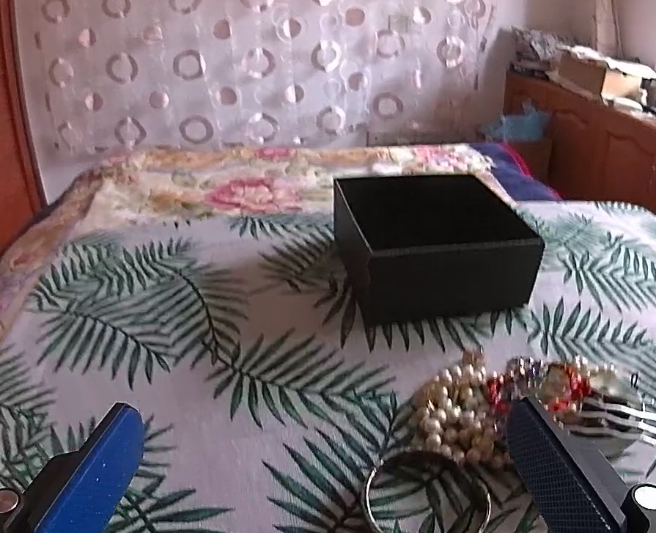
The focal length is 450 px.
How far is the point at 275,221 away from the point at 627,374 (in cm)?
32.5

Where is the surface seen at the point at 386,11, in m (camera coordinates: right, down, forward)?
(0.272, -1.187, 1.849)

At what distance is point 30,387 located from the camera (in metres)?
0.236

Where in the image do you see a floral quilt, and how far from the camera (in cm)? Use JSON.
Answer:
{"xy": [253, 182], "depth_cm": 125.9}

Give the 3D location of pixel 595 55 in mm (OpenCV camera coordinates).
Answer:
(1128, -899, 1511)

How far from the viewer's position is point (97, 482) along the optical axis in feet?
0.261

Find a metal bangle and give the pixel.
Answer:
(428,504)

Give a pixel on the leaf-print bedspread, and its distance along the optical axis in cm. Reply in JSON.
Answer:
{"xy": [218, 438], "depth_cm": 21.7}

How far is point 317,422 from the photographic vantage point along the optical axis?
22.9 cm

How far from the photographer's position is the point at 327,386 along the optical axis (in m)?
0.250

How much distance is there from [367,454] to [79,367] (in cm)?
18.9

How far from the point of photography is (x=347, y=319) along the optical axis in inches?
11.87

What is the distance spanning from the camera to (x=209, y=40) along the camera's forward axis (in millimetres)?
1806

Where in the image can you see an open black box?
(434, 244)

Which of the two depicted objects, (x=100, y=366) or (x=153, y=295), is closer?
(x=100, y=366)

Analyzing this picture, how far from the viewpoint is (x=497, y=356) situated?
0.880 feet

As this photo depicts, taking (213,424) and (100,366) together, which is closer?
(213,424)

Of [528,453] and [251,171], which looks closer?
[528,453]

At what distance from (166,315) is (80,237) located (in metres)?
0.178

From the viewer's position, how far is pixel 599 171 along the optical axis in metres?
1.531

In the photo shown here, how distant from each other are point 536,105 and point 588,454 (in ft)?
7.156
